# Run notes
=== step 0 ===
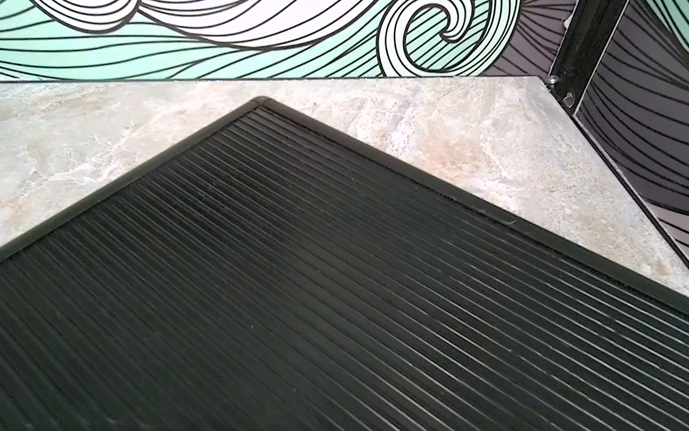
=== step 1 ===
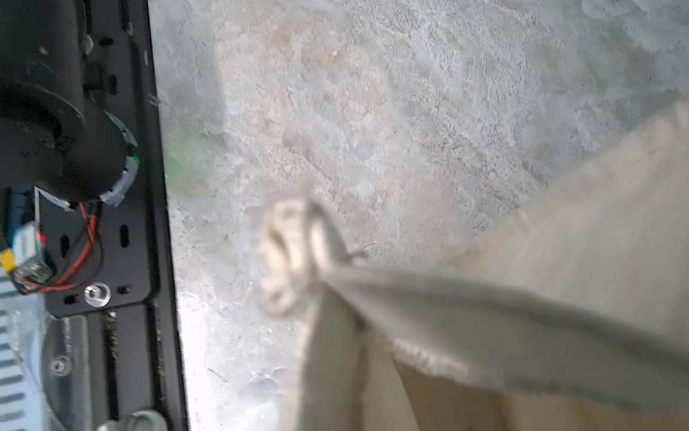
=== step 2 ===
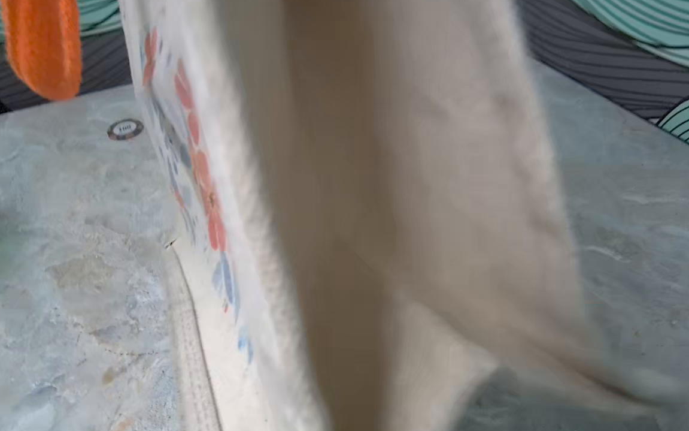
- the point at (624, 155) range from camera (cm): 46
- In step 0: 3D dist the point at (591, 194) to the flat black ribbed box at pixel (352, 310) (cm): 25
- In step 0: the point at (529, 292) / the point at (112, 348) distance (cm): 16
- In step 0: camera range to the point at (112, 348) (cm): 14
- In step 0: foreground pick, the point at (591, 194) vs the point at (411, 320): point at (411, 320)
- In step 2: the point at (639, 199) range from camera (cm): 41
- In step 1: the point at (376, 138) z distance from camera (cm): 33
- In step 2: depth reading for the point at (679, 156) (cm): 46
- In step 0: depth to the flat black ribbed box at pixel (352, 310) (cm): 16
